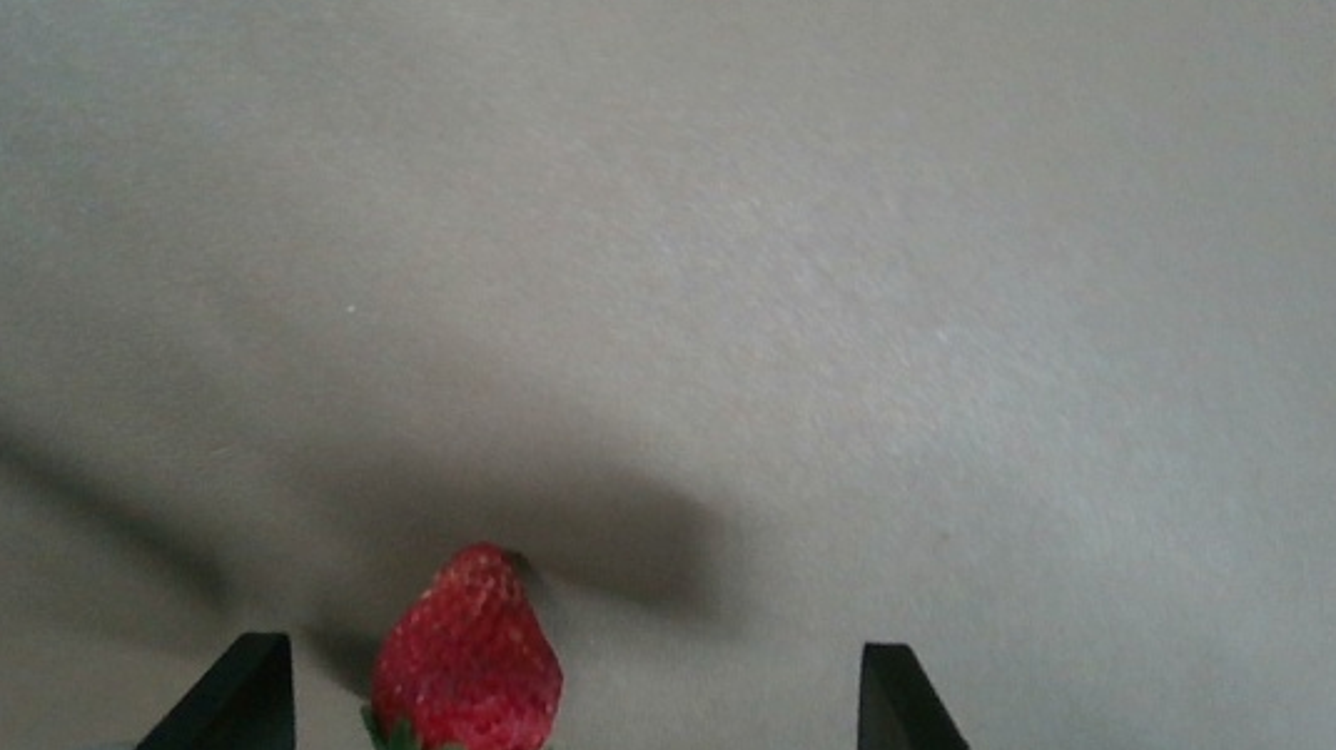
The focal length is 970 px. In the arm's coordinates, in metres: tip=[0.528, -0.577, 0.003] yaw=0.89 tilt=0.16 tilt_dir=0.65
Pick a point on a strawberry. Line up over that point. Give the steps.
Strawberry: pixel (467, 683)
Spot straight below the gripper: (573, 677)
Gap right in the image ≈ -0.018 m
Gap up in the image ≈ 0.011 m
Image right, in the arm's axes = (cos(yaw), sin(yaw)) = (cos(0.89), sin(0.89)) = (0.629, 0.777)
Image up, in the arm's axes = (-sin(yaw), cos(yaw)) = (-0.777, 0.629)
Move = gap right · image right + gap up · image up = -0.018 · (0.629, 0.777) + 0.011 · (-0.777, 0.629) = (-0.020, -0.007) m
Target = tip + move = (0.528, -0.577) + (-0.020, -0.007) = (0.508, -0.584) m
Length of the move = √((-0.020)² + (-0.007)²) = 0.021 m
Lined up before moving (within 0.02 m)? 0.021 ≥ 0.02, so no
